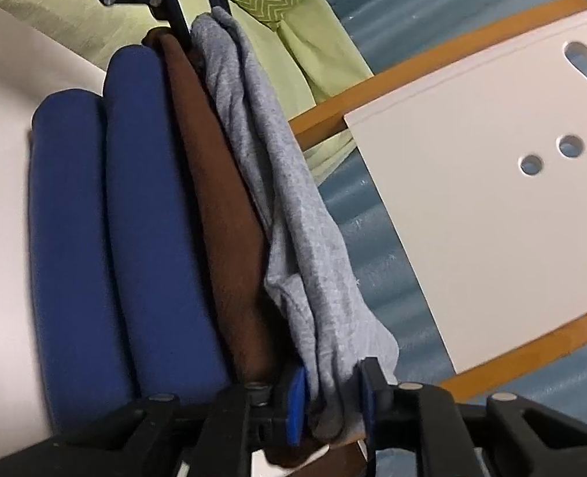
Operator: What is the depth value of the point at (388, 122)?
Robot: approximately 49.0 cm
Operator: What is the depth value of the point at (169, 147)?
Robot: approximately 21.1 cm
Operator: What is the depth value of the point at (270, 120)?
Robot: approximately 18.1 cm
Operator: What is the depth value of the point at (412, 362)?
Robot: approximately 108.6 cm
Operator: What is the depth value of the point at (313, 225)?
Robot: approximately 15.0 cm
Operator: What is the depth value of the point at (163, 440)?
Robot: approximately 7.4 cm
